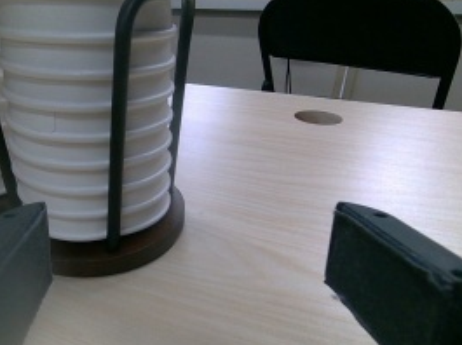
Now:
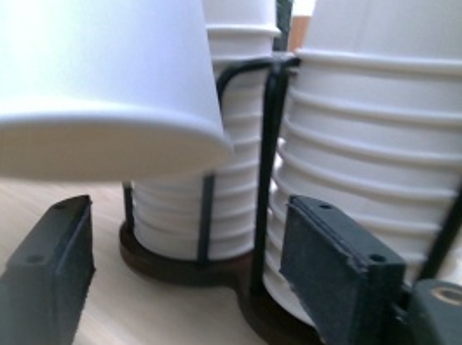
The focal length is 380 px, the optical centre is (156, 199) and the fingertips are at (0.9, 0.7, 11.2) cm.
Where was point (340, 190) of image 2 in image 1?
[45, 115]
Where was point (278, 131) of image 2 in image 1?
out of view
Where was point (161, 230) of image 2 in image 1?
out of view
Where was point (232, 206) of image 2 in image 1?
out of view
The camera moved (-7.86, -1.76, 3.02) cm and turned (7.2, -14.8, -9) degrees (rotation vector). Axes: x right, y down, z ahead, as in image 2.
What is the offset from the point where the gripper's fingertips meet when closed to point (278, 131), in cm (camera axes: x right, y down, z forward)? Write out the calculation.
In image 1: out of view, so can't triangulate
Depth ≈ 17.1 cm
Right of the camera = (x − centre x) × depth ÷ focal length = (278 − 156) × 17.1 ÷ 380 = 5.5 cm
Down from the camera = (y − centre y) × depth ÷ focal length = (131 − 199) × 17.1 ÷ 380 = -3.1 cm
From the fingertips = (right, down, depth) − fingertips = (5.5, -3.1, 17.1) − (0.9, 0.7, 11.2) = (4.6, -3.8, 5.9) cm
Would the fingertips close on that exact spot? no
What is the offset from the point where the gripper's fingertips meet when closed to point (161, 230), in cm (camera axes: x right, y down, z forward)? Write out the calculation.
In image 1: out of view, so can't triangulate
Depth ≈ 23.4 cm
Right of the camera = (x − centre x) × depth ÷ focal length = (161 − 156) × 23.4 ÷ 380 = 0.3 cm
Down from the camera = (y − centre y) × depth ÷ focal length = (230 − 199) × 23.4 ÷ 380 = 1.9 cm
From the fingertips = (right, down, depth) − fingertips = (0.3, 1.9, 23.4) − (0.9, 0.7, 11.2) = (-0.6, 1.2, 12.2) cm
Would the fingertips close on that exact spot? no
